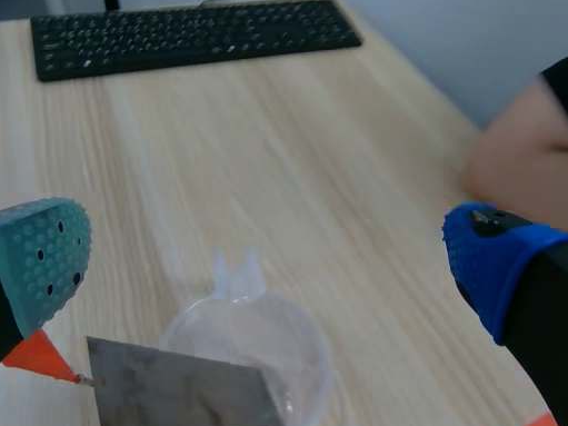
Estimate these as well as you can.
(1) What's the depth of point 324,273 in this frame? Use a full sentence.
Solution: The photo places point 324,273 at a depth of 37.2 cm.
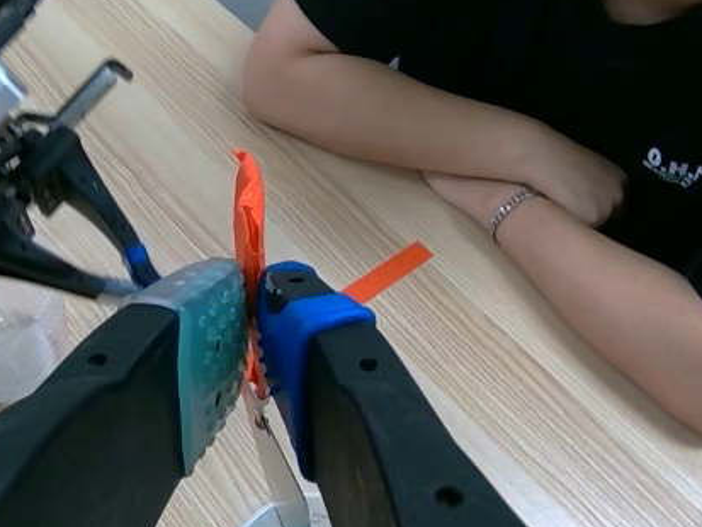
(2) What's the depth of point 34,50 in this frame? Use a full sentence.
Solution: The photo places point 34,50 at a depth of 64.6 cm.
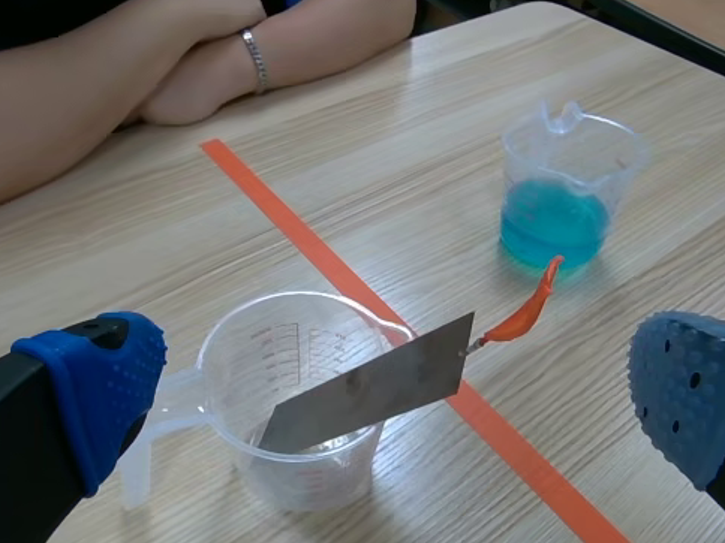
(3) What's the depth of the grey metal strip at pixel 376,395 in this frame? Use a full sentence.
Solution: The photo places the grey metal strip at pixel 376,395 at a depth of 23.2 cm.
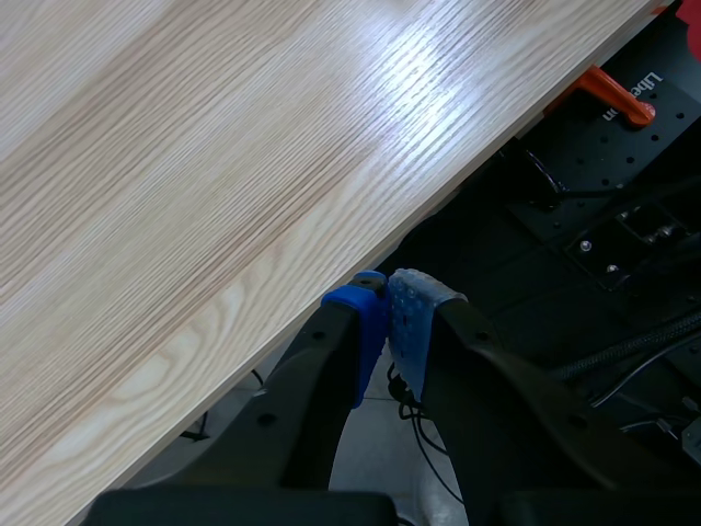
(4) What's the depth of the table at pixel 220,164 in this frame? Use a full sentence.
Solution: The photo places the table at pixel 220,164 at a depth of 22.9 cm.
